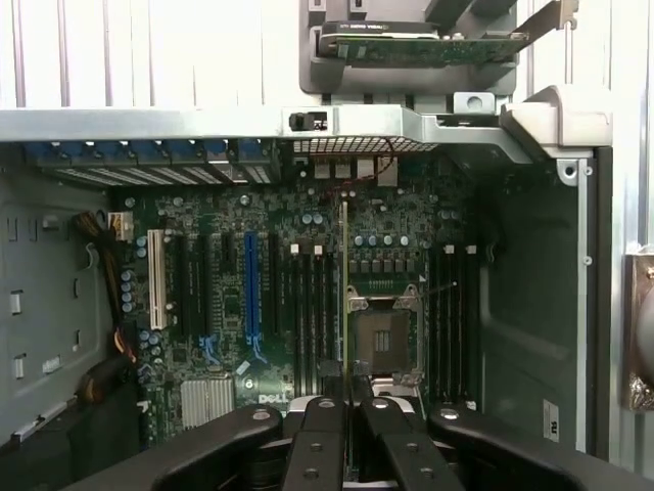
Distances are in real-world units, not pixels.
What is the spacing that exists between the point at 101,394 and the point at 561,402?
0.317m

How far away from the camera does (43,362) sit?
10.10 inches

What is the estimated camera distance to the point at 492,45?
0.308m

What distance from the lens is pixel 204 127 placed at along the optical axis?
8.11 inches

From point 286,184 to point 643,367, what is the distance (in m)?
0.396

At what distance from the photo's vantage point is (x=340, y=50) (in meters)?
0.317

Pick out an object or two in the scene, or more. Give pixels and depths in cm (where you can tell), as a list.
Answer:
- gpu (344, 285)
- CPU socket (386, 343): 36.8 cm

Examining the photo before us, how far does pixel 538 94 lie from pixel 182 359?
34.1cm

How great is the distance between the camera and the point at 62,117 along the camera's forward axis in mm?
202

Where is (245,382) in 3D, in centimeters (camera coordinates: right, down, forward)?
(-7.3, 11.9, 36.4)

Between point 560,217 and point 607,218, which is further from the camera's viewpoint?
point 560,217

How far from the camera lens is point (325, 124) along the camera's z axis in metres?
0.211

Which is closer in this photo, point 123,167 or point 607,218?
point 607,218

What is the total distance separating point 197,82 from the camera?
1.212ft

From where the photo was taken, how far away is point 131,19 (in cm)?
36.5

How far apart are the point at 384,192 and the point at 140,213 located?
218 millimetres

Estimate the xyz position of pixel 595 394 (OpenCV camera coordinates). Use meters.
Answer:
(0.153, 0.081, 0.225)

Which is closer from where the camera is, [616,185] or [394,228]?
[394,228]
